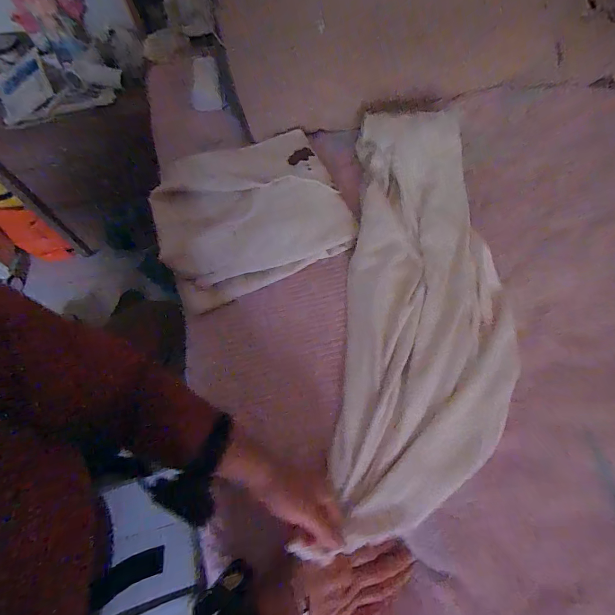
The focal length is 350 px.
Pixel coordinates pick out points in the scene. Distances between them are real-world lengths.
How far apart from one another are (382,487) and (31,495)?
40.4 cm

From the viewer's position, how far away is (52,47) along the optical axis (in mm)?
868

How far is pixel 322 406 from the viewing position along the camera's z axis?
50.4cm

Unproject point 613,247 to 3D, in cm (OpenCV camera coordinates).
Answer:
(52.1, -10.2, 59.1)

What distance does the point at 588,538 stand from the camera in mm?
427

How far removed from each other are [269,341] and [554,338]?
0.449 meters

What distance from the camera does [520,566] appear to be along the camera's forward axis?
1.378 ft

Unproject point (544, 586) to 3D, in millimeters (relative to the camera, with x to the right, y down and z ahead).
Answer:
(279, 329, 410)

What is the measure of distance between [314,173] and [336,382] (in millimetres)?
383

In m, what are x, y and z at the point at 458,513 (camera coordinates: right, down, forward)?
(0.190, 0.258, 0.437)

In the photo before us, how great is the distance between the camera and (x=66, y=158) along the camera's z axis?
0.925 metres

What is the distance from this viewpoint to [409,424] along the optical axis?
46.3 cm

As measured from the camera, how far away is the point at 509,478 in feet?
1.513

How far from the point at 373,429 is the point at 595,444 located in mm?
301

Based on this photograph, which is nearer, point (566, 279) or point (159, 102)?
point (566, 279)

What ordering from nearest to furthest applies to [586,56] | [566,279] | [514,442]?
[514,442]
[566,279]
[586,56]

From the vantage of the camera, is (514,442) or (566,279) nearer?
(514,442)

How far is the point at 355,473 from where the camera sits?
44.3 cm

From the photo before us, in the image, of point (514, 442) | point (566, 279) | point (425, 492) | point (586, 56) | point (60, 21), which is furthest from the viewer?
point (60, 21)

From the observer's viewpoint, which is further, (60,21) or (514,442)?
(60,21)

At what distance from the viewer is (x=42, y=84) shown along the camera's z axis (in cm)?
87.8

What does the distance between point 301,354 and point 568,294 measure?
45.4 centimetres

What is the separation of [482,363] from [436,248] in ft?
0.637
